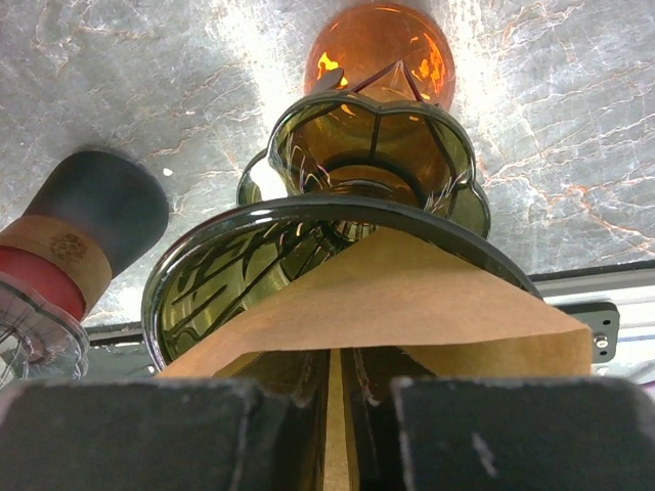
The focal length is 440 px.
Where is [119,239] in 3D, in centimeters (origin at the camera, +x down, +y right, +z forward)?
(-0.4, -14.3, 30.6)

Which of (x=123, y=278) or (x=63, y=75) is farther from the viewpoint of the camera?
(x=123, y=278)

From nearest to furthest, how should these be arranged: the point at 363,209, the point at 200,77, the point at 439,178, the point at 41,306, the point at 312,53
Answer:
1. the point at 363,209
2. the point at 439,178
3. the point at 41,306
4. the point at 312,53
5. the point at 200,77

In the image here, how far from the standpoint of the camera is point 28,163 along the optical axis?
1.141 ft

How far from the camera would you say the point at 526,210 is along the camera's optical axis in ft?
1.02

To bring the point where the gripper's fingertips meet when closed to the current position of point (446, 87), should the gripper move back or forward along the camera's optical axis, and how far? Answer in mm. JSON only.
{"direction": "forward", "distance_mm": 102}

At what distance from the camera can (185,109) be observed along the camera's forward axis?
0.30m

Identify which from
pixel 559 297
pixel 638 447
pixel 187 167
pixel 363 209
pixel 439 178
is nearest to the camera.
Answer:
pixel 638 447

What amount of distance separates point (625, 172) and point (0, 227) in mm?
501

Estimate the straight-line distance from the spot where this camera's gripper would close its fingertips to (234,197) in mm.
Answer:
213

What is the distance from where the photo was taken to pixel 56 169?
32.5cm

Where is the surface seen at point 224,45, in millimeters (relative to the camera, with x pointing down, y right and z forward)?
(-122, -63, 270)

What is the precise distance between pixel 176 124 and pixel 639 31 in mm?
286

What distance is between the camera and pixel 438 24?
0.806ft

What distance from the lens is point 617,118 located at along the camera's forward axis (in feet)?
0.86

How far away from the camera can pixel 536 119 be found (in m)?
0.27

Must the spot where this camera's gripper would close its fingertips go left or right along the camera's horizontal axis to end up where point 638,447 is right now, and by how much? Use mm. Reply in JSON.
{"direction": "right", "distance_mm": 20}

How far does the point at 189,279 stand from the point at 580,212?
0.952ft

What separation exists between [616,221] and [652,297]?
0.287 ft

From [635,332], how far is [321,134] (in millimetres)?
361

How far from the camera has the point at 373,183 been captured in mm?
145

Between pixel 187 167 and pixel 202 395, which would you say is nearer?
pixel 202 395

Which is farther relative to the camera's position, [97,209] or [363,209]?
[97,209]

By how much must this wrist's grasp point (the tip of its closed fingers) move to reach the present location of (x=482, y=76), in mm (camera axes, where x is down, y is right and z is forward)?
(-119, 90, 109)

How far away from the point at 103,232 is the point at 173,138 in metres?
0.08

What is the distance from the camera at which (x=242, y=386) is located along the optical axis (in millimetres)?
34

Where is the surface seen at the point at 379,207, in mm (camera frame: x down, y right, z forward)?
(-8, 11, 93)
